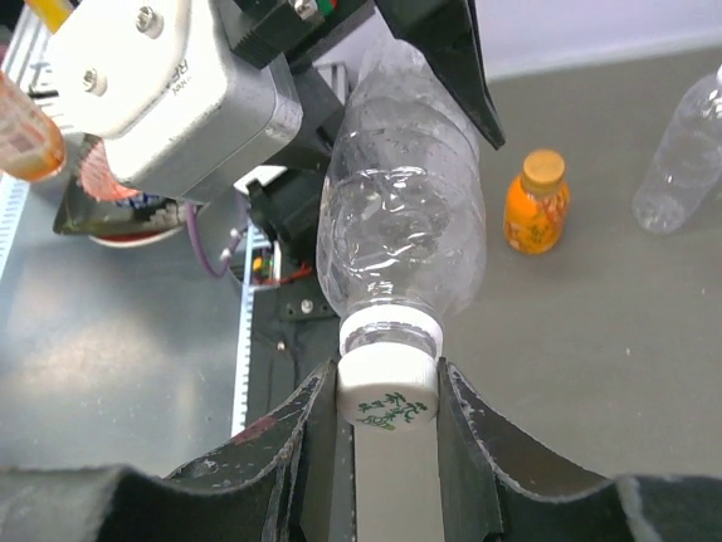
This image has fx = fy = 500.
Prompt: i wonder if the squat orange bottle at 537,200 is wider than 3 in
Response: No

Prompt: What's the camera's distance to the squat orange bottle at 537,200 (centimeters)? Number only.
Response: 48.0

